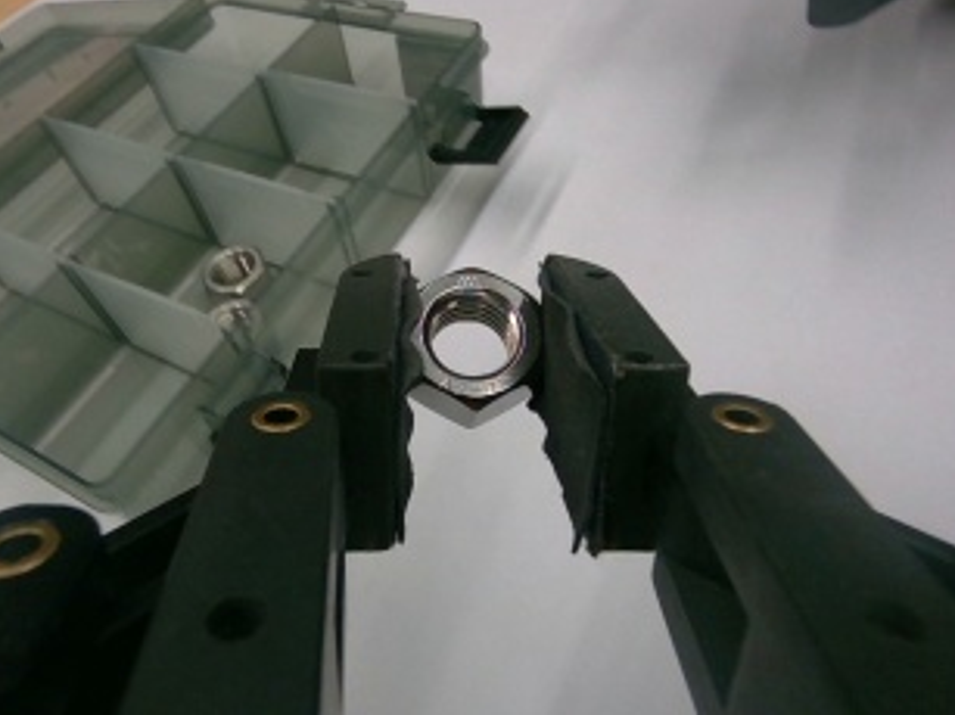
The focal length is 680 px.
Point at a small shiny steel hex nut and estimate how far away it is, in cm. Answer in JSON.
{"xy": [468, 296], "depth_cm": 10.4}
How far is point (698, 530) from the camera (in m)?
0.076
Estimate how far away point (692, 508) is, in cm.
7.7
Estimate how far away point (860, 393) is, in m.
0.182
